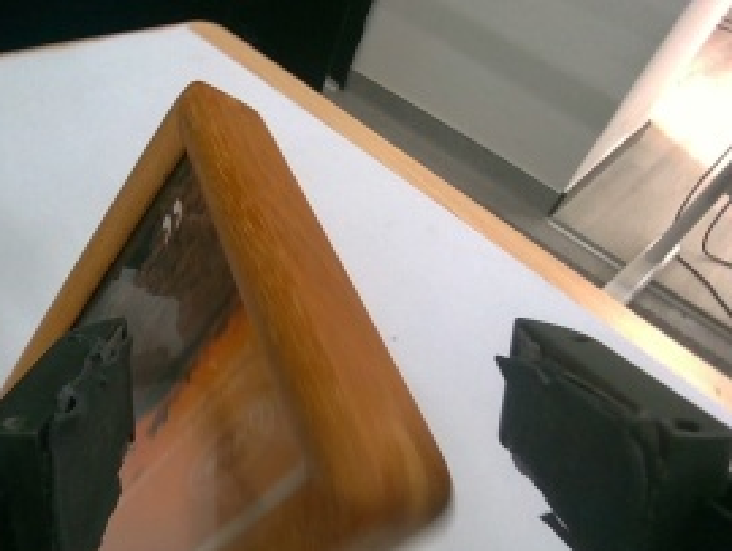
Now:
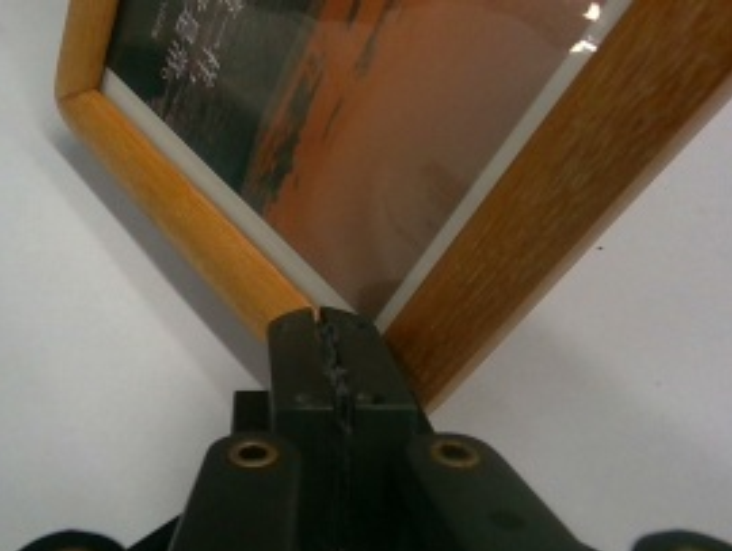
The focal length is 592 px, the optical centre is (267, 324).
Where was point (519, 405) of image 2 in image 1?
out of view
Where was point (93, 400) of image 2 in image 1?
out of view
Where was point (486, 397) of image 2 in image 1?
out of view
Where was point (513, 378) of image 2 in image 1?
out of view
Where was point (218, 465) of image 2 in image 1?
on the gripper
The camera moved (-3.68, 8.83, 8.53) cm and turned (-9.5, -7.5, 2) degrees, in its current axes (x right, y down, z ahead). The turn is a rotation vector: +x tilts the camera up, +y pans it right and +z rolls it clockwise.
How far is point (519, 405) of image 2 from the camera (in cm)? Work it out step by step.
Match in image 1: out of view, so can't triangulate
Estimated depth ≈ 12.7 cm
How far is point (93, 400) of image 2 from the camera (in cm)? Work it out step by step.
Match in image 1: out of view, so can't triangulate
Estimated depth ≈ 12.2 cm
